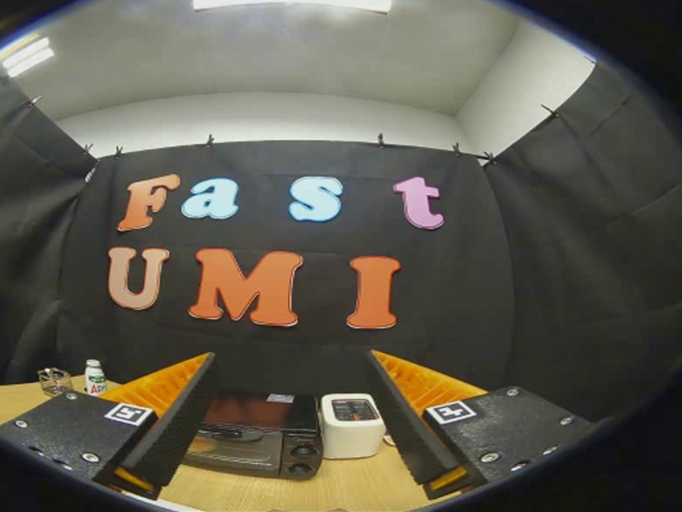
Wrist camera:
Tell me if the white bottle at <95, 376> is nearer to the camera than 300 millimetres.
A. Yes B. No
B
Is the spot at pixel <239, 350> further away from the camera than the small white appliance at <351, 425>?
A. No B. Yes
B
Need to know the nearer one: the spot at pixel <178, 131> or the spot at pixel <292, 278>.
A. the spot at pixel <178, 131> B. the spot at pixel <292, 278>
B
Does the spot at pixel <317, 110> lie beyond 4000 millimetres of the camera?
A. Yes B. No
B
